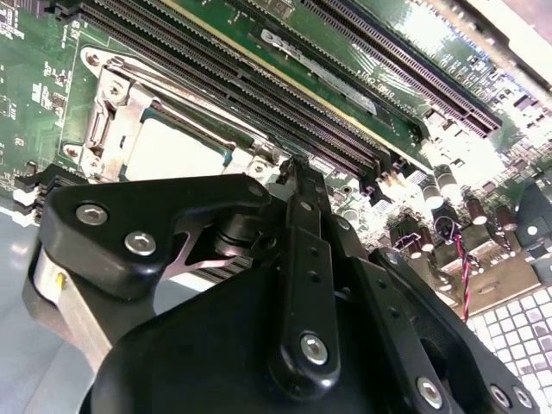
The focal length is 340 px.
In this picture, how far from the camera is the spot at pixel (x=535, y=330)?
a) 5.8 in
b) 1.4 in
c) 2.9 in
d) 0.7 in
a
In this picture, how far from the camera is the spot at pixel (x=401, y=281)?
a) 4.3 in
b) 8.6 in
a
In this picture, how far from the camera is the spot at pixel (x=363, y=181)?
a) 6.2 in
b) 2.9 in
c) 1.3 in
a
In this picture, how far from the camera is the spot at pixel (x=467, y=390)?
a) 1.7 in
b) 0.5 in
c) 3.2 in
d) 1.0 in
c
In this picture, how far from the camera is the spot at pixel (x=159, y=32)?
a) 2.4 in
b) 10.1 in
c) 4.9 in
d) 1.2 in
c
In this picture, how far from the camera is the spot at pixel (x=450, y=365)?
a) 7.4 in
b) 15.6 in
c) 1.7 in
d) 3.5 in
d
